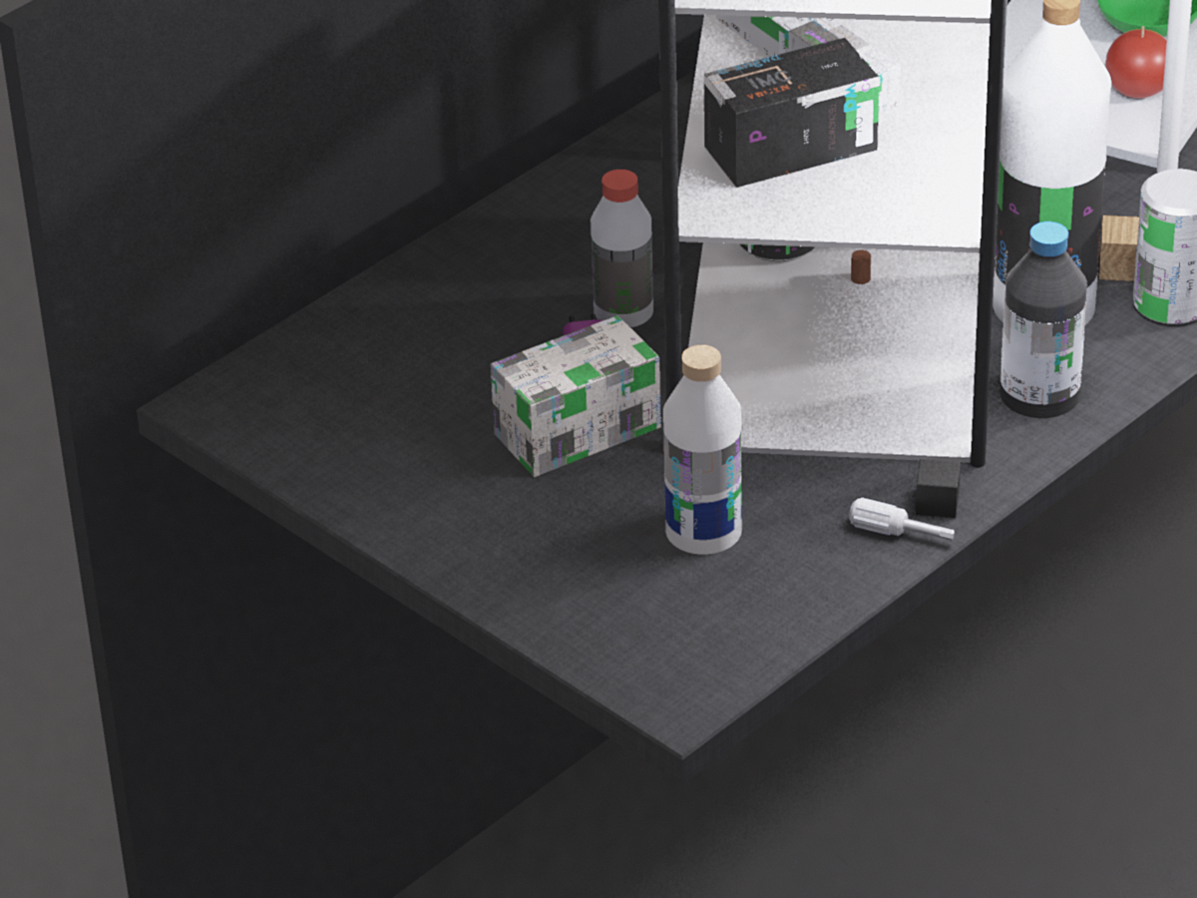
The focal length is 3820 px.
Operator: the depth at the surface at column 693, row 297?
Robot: about 3.32 m
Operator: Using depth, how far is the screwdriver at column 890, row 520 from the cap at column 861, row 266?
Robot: about 0.33 m
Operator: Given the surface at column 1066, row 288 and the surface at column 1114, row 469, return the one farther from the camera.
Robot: the surface at column 1114, row 469
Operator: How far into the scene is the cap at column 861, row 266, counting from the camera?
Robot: about 3.31 m
